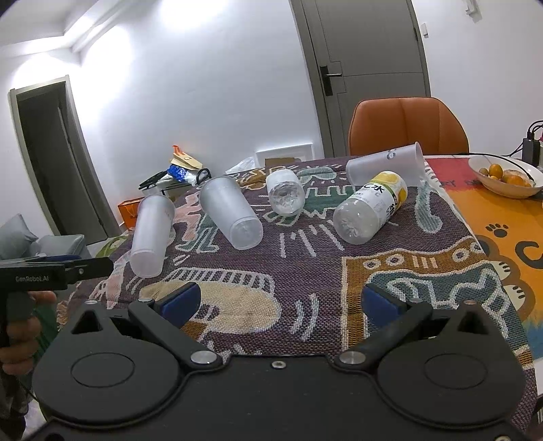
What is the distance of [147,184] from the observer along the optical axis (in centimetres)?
209.8

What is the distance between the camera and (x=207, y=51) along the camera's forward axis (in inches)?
63.49

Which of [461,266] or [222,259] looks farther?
[222,259]

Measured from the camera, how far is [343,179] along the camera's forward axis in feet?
1.78

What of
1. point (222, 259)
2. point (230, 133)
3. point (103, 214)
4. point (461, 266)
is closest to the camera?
point (461, 266)

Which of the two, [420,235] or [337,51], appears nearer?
[420,235]

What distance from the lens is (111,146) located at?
2225mm

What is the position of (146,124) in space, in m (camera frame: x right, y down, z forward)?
(-1.258, -0.964, 2.041)

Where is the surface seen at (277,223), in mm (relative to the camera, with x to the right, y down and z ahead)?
(-2, -5, 437)

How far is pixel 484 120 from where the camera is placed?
2.708 ft

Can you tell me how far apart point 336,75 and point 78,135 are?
266.0 cm

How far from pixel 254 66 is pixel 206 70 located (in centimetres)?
40.3

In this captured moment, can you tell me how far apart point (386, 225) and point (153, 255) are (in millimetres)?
357

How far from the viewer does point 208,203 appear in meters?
0.43

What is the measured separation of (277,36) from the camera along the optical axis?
1476 millimetres

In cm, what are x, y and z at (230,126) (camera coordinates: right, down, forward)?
(-38.6, -80.7, 192.2)

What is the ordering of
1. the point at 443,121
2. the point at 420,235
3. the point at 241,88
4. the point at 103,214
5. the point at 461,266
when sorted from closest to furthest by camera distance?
the point at 461,266 < the point at 420,235 < the point at 443,121 < the point at 241,88 < the point at 103,214

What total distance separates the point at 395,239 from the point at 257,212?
26.9 centimetres

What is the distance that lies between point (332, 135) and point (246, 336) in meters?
1.79

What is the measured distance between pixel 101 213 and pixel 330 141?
261.8 cm

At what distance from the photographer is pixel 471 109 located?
0.92m

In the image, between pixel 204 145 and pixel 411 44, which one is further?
pixel 204 145

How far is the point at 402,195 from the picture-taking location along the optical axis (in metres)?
0.35
